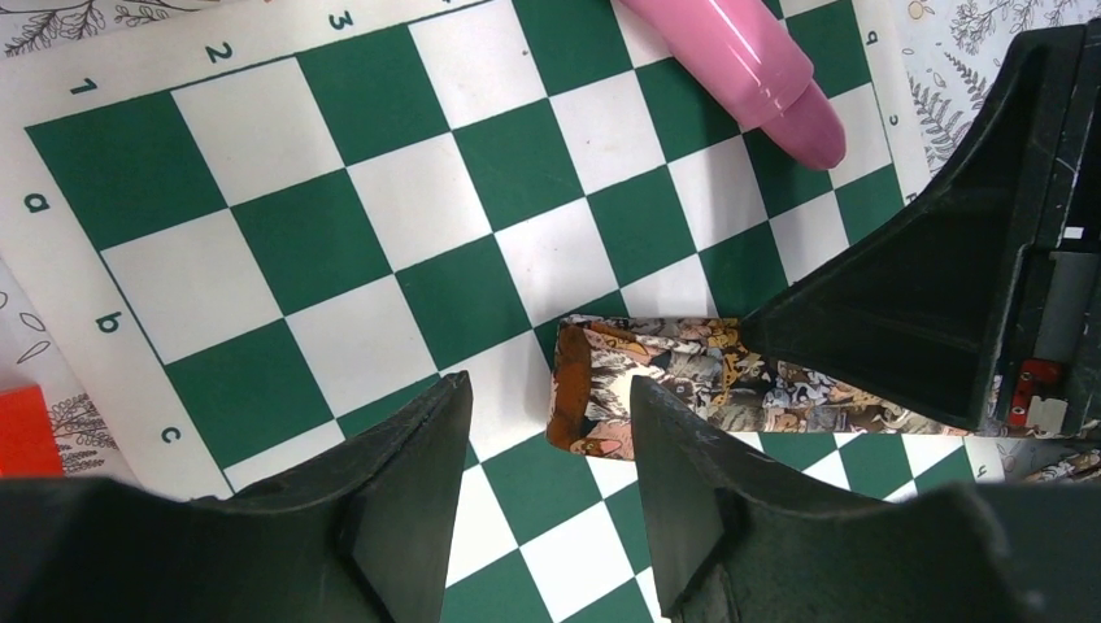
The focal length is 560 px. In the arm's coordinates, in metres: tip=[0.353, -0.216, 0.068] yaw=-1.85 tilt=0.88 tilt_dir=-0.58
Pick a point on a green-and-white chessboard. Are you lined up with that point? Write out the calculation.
Green-and-white chessboard: at (330, 187)
Going straight down, the gripper lands at: (496, 363)
Gap right in the image ≈ -0.054 m
Gap up in the image ≈ 0.058 m
Image right, in the arm's axes = (cos(yaw), sin(yaw)) = (cos(-1.85), sin(-1.85)) = (-0.276, -0.961)
Image up, in the arm's axes = (-sin(yaw), cos(yaw)) = (0.961, -0.276)
Move = gap right × image right + gap up × image up = -0.054 × (-0.276, -0.961) + 0.058 × (0.961, -0.276) = (0.071, 0.036) m
Goal = tip + move = (0.353, -0.216) + (0.071, 0.036) = (0.424, -0.180) m
Length of the move = √(0.071² + 0.036²) = 0.080 m
Lined up (within 0.02 m)? 0.080 ≥ 0.02, so no
